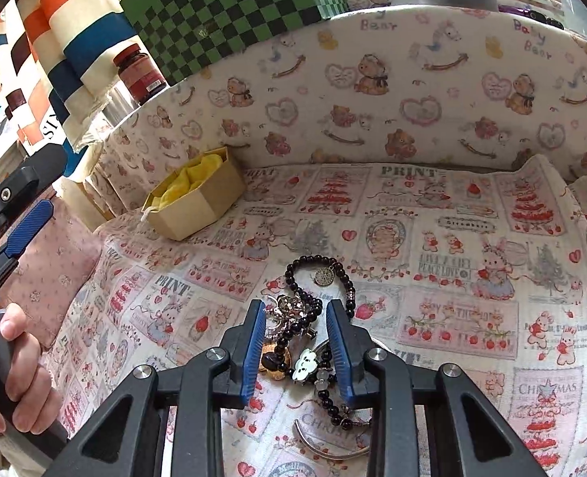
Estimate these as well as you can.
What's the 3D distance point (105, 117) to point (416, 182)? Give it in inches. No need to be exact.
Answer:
~21 inches
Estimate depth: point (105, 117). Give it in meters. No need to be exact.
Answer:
0.35 meters.
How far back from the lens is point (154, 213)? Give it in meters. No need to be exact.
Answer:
Roughly 0.22 meters from the viewpoint.
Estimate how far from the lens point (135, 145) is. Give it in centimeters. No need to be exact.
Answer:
Estimated at 35 centimeters.
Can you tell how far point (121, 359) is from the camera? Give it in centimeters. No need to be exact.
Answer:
Estimated at 16 centimeters.
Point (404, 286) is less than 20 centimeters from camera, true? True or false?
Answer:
true
